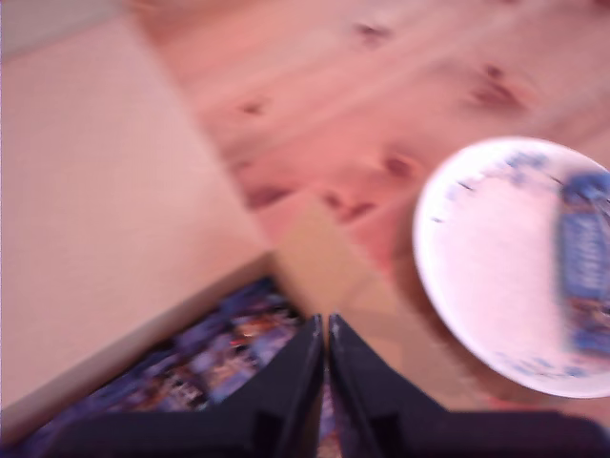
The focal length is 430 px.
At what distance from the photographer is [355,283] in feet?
0.719

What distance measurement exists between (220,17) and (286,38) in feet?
0.228

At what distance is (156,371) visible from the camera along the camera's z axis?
27.8 centimetres

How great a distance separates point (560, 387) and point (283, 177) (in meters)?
0.256

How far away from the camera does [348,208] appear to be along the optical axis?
360 millimetres

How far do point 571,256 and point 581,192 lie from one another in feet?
0.179

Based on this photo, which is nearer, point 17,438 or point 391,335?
point 391,335

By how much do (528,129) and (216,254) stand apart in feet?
1.052

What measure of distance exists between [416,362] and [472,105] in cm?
29.1

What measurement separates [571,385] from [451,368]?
154 millimetres

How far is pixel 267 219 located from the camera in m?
0.352

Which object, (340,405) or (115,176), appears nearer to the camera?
(340,405)

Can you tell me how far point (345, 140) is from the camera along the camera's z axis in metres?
0.385

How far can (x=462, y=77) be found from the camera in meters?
0.419

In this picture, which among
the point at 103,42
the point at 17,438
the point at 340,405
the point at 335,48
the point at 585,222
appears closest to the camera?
the point at 340,405

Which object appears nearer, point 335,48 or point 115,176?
point 115,176

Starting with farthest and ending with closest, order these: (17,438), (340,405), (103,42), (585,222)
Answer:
(585,222) > (17,438) > (103,42) > (340,405)

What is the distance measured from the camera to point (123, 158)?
0.217m

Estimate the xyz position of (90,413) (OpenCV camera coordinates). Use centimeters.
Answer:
(-13.9, 11.3, 27.3)

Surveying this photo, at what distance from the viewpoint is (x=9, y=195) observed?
0.204 m

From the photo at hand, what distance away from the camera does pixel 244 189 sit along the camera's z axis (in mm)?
361

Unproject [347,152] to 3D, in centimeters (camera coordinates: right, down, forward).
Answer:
(3.2, -7.3, 38.1)

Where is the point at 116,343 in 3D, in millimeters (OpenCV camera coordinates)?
(-105, 58, 233)
